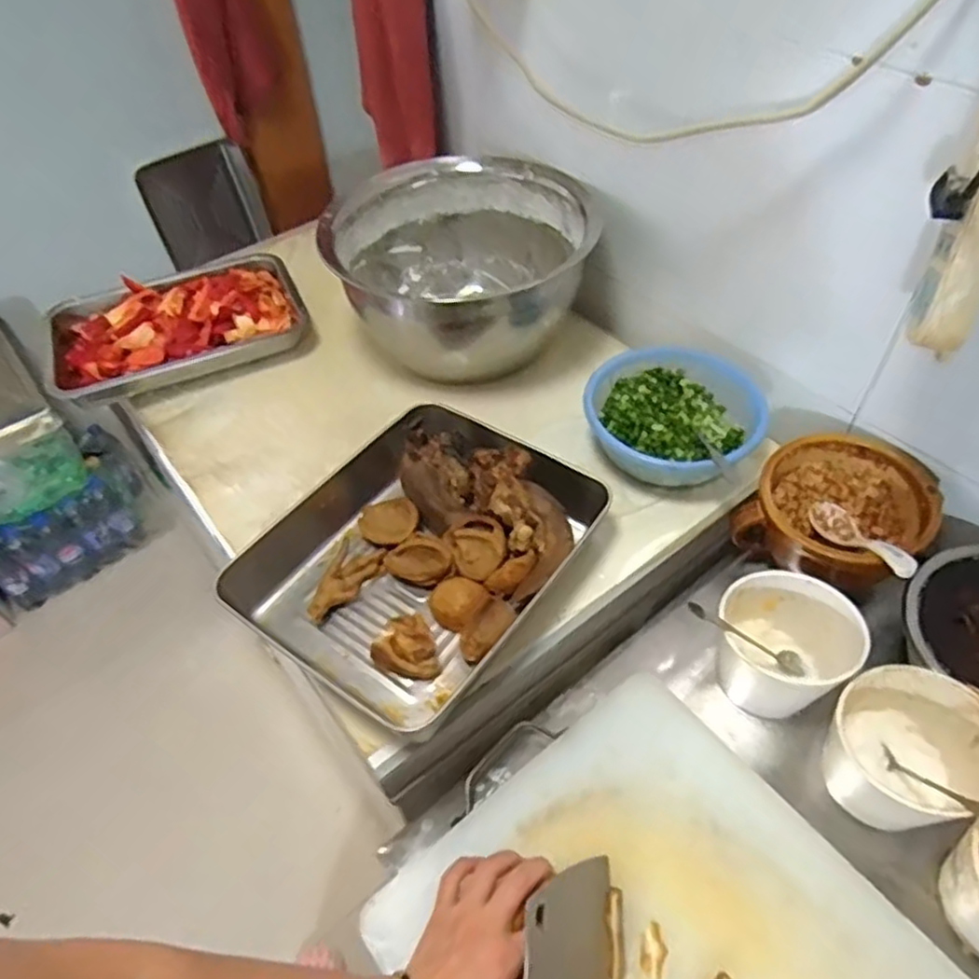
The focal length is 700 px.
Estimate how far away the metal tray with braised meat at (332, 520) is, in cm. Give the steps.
Edges: (510, 436), (319, 678)
True size ≈ 28.6 cm
Size in pixels = √((510 − 319)² + (678 − 436)²) = 308 px
Depth = focal length × true size ÷ size in pixels = 700 × 28.6 ÷ 308 = 65.0 cm
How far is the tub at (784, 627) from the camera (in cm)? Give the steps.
Edges: (717, 644), (871, 644)
True size ≈ 13.9 cm
Size in pixels = 871 − 717 = 154 px
Depth = focal length × true size ÷ size in pixels = 700 × 13.9 ÷ 154 = 63.2 cm
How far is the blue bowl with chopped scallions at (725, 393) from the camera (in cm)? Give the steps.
Edges: (584, 417), (768, 417)
True size ≈ 19.7 cm
Size in pixels = 768 − 584 = 184 px
Depth = focal length × true size ÷ size in pixels = 700 × 19.7 ÷ 184 = 74.9 cm
